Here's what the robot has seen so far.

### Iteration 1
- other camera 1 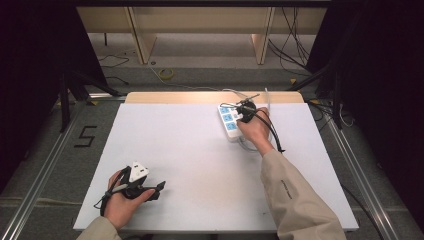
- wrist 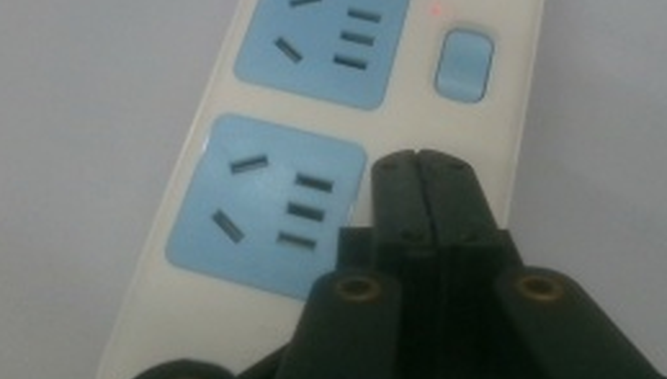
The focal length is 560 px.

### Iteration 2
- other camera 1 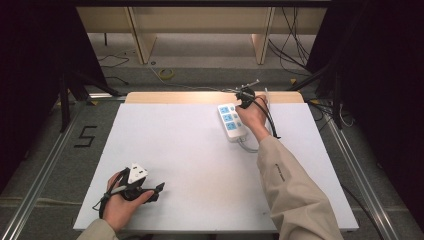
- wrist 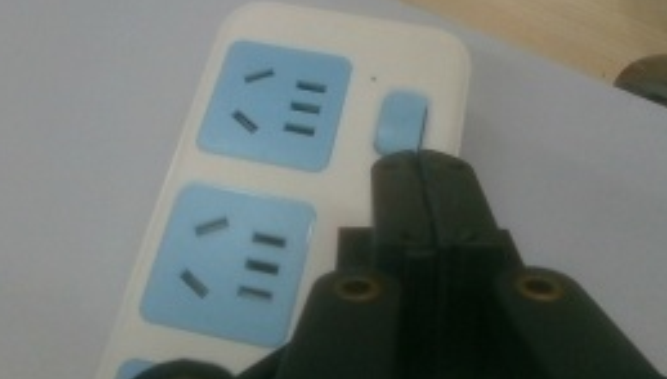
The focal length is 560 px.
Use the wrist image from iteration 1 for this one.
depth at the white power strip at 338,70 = 0.125 metres
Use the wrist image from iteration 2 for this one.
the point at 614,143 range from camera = 0.170 metres
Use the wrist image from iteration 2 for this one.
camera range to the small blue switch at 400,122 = 0.143 metres
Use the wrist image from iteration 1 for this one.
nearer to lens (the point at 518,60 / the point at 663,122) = the point at 518,60
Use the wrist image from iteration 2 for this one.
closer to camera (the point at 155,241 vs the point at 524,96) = the point at 155,241
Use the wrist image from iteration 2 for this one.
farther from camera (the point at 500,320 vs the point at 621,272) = the point at 621,272
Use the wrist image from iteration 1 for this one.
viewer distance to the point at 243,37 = 0.129 metres
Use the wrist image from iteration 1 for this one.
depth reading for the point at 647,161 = 0.147 metres
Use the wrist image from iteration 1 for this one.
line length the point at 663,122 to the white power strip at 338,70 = 0.095 metres
